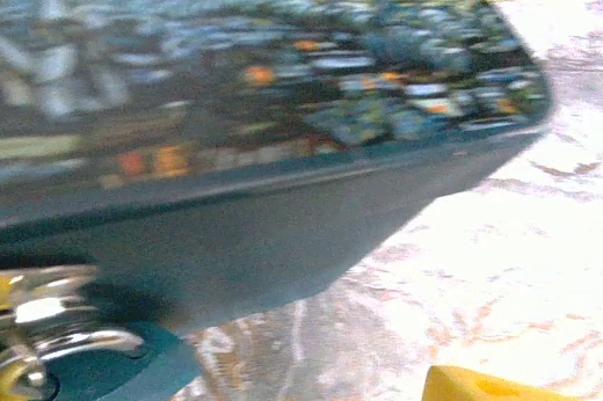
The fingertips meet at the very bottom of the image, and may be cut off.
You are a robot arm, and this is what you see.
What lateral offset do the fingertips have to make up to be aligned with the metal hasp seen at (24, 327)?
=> Something like 2.9cm left.
